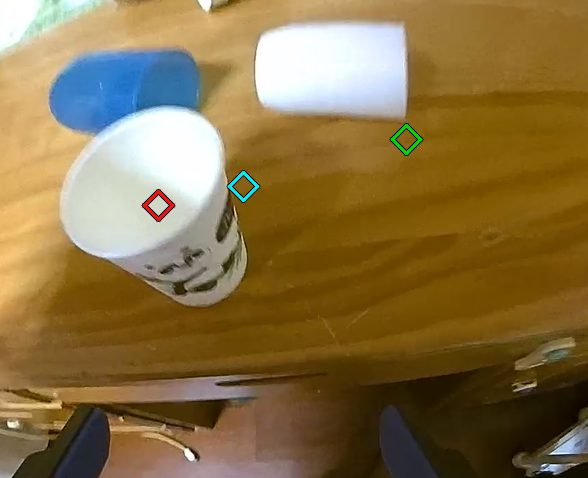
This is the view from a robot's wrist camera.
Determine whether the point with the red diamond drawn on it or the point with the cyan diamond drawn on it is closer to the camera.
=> Looks like the point with the red diamond drawn on it.
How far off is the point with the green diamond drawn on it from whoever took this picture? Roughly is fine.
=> Maybe 255 mm.
